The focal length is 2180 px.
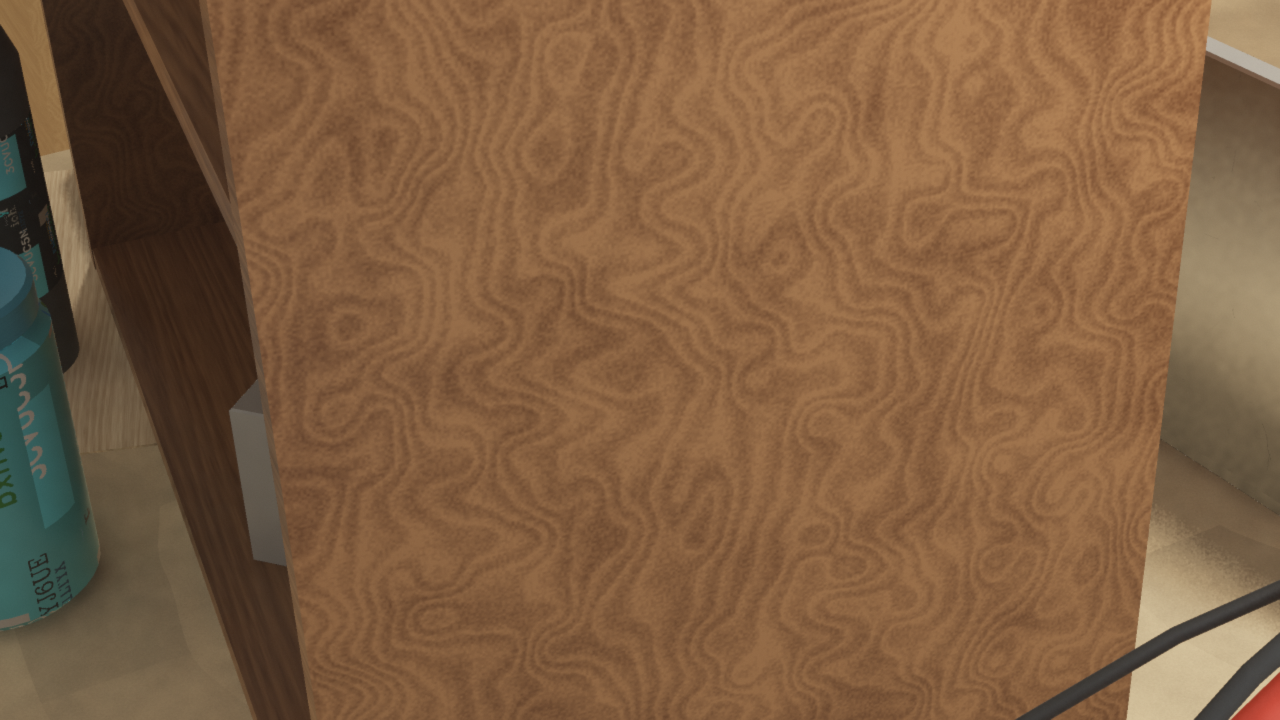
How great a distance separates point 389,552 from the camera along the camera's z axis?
1.748ft

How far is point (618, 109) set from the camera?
49.3 cm

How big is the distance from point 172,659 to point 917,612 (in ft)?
0.964

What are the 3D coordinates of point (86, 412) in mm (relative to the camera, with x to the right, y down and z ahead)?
(-229, 22, 903)

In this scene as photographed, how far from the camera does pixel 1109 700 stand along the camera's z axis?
66.1cm

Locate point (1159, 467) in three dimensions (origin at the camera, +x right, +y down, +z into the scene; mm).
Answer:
(202, 42, 848)

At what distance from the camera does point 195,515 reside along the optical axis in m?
0.823

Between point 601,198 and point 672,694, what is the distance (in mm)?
157

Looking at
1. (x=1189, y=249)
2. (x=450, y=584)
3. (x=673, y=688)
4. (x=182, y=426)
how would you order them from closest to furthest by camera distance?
(x=450, y=584) < (x=673, y=688) < (x=1189, y=249) < (x=182, y=426)

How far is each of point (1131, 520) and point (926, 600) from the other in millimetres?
66

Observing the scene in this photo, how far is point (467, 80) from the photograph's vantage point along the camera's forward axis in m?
0.475

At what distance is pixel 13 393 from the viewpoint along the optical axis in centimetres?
73.9

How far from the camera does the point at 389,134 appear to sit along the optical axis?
0.475 m

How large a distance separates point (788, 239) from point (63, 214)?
60.5cm

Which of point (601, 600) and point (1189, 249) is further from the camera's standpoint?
point (1189, 249)

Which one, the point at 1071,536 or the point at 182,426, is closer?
the point at 1071,536

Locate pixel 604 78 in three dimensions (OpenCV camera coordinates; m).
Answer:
(-0.008, -0.063, 0.487)

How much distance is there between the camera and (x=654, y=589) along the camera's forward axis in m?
0.571

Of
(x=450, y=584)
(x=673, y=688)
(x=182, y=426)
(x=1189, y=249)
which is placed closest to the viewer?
(x=450, y=584)

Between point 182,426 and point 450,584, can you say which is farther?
point 182,426

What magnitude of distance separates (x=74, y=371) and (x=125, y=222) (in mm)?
94

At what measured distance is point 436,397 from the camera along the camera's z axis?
0.514 meters

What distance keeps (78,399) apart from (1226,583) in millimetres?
467
